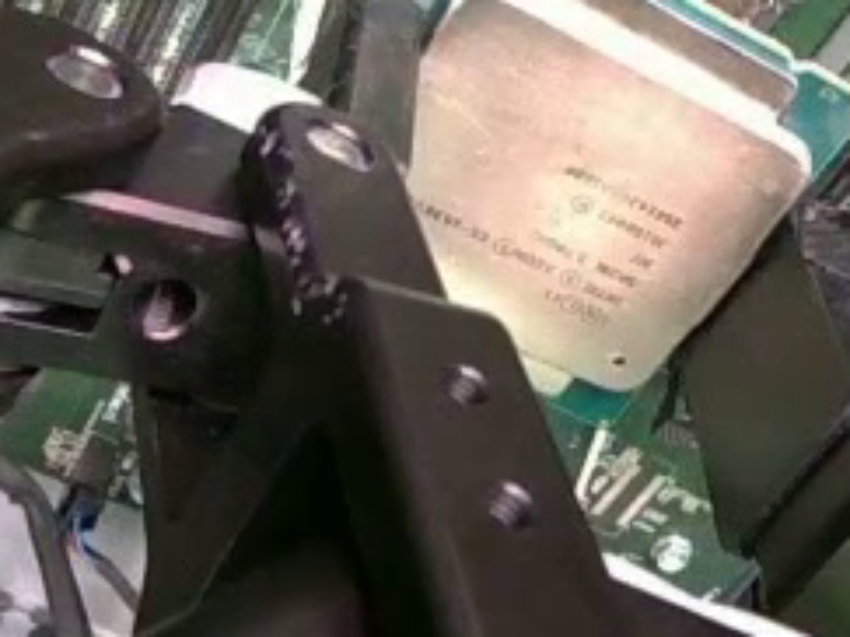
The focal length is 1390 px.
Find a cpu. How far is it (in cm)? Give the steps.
Pixel: (617, 155)
Edges: (422, 64), (743, 269)
Span in the image = √((743 - 422)² + (269 - 64)²) = 381 px
True span ≈ 4.2 cm
Distance from the camera = focal length × true span / span in the image = 1390 × 4.2 / 381 = 15.3 cm
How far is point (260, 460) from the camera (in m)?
0.095
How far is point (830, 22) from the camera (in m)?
0.206
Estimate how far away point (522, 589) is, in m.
0.073
